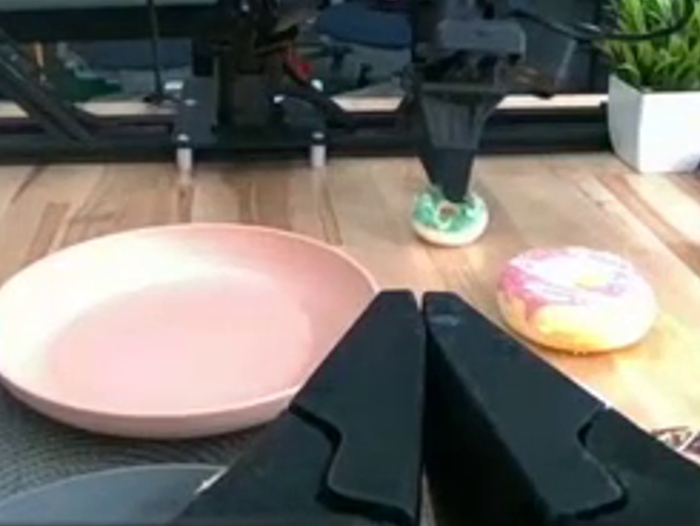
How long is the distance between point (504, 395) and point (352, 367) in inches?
0.54

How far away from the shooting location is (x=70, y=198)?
67.7cm

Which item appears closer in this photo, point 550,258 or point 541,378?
point 541,378

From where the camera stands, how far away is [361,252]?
23.74 inches

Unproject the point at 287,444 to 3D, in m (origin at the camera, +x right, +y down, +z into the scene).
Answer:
(-0.005, 0.013, 0.069)

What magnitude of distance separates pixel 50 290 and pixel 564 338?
0.882 feet

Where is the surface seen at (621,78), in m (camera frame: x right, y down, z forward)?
(0.220, -0.150, 0.745)

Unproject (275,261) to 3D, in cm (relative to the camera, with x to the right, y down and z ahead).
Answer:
(-4.3, -0.2, 52.9)

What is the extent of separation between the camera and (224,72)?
2.425 feet

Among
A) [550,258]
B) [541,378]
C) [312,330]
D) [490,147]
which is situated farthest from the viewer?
[490,147]

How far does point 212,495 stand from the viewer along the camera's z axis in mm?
63

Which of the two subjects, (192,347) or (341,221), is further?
(341,221)

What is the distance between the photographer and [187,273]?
53.6 centimetres

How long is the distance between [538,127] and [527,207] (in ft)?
0.513

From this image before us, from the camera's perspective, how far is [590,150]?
0.798 metres

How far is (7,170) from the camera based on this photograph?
734 millimetres

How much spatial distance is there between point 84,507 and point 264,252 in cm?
20.3

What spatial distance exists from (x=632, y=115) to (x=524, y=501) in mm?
724

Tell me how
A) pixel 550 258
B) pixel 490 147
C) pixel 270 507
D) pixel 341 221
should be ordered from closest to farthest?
1. pixel 270 507
2. pixel 550 258
3. pixel 341 221
4. pixel 490 147

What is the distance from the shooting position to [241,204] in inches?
26.46

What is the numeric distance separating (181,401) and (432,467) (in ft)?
1.159

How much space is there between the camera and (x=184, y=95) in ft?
2.538

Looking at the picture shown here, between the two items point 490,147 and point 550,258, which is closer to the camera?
point 550,258
